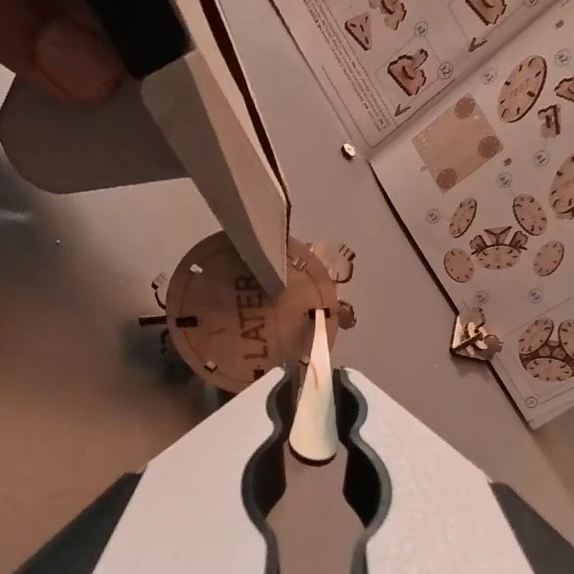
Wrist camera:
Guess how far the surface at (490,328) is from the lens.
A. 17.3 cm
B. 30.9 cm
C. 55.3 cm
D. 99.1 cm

B

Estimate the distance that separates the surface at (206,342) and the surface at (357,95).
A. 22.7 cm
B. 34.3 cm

A

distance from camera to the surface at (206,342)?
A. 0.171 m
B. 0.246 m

A

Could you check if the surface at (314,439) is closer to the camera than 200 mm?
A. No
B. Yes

B

